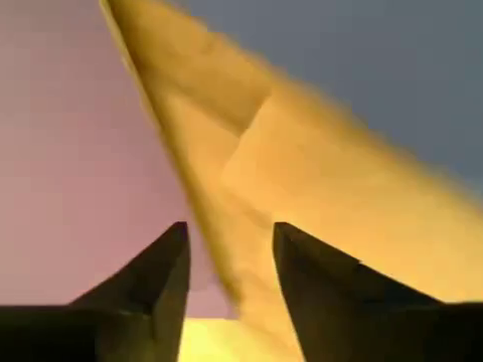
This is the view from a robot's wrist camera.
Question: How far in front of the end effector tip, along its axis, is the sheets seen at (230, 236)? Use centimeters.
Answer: Depth-wise, along the approach, the sheets seen at (230, 236) lie in front of the fingers by 3.6 centimeters.

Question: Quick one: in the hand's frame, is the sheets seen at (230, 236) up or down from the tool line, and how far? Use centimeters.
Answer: The up/down offset of the sheets seen at (230, 236) from the tool axis, in the end effector's frame, is 2.0 centimeters down.

